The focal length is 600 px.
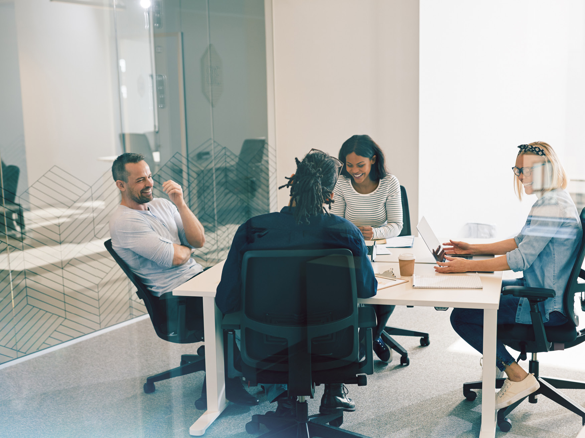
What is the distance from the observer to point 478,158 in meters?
3.22

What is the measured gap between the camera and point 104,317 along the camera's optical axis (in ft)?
10.9

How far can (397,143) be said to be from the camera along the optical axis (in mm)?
4025

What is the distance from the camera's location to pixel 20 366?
293 cm

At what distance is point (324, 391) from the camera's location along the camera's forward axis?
2.44 meters

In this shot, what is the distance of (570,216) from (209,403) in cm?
158

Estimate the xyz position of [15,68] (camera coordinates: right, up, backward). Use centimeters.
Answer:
(-122, 66, -276)

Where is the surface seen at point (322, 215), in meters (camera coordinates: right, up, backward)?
(0.10, 0.01, -1.99)

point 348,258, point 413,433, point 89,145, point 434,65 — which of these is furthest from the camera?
point 434,65

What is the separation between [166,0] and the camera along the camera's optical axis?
11.2 feet

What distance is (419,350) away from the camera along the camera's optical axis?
3.03 metres

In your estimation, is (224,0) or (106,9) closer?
(106,9)

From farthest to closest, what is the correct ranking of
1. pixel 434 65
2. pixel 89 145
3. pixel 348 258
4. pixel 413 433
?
pixel 434 65, pixel 89 145, pixel 413 433, pixel 348 258

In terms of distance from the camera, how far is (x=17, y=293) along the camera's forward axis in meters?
2.93

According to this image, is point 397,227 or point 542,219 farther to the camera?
point 397,227

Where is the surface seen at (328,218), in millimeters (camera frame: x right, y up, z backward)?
(120, 2, -1980)

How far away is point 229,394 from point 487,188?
5.55ft

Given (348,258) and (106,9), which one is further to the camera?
(106,9)

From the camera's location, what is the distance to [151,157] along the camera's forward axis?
133 inches

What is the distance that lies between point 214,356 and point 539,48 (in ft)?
6.44

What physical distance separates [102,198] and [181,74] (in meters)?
0.93

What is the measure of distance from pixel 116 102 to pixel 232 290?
1.54 meters

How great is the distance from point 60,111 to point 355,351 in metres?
1.85
